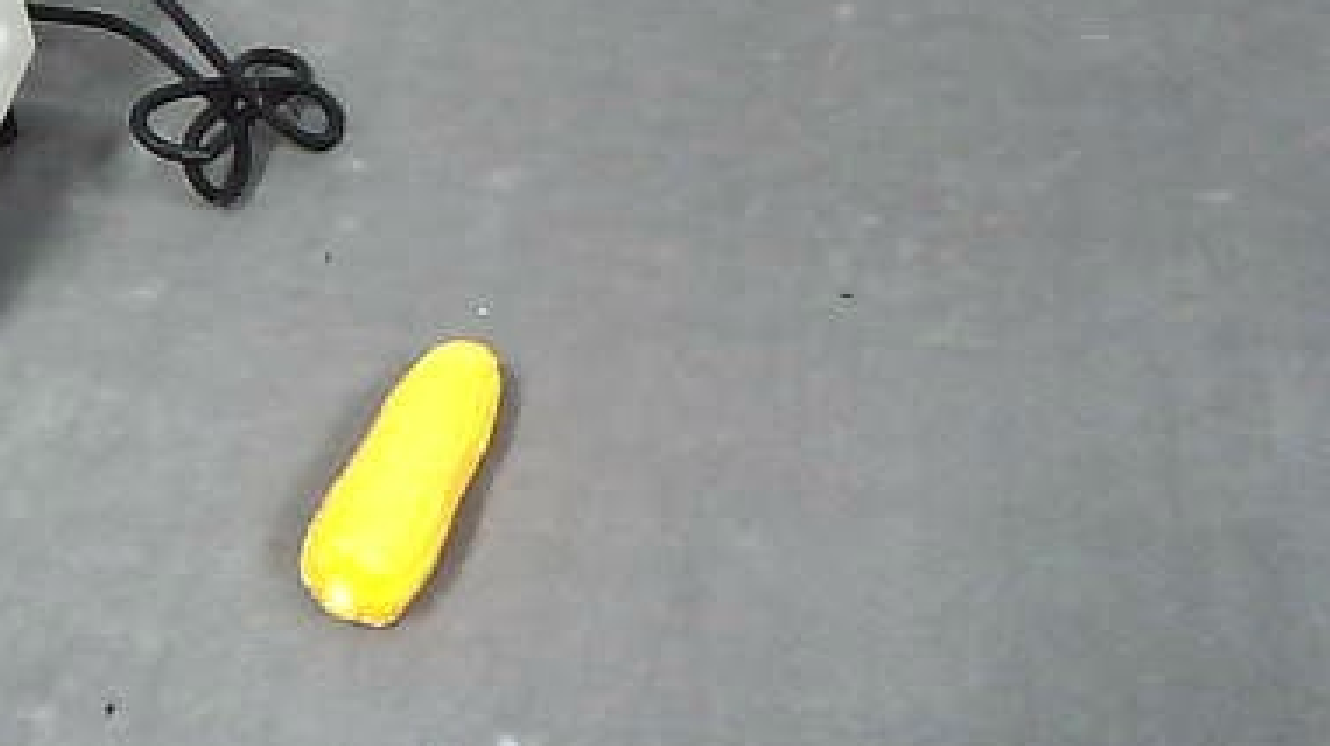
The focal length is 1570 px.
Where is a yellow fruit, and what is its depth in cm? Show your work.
Location: (404, 481)
Opposite edges: (352, 449), (462, 510)
Apparent span = sqrt((462 - 352)**2 + (510 - 449)**2) = 126 px
Actual span ~ 4.5 cm
Distance from the camera = focal length * actual span / apparent span = 1570 * 4.5 / 126 = 56.1 cm
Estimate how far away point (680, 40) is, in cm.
78.6
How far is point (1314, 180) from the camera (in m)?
0.710
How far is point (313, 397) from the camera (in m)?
0.630
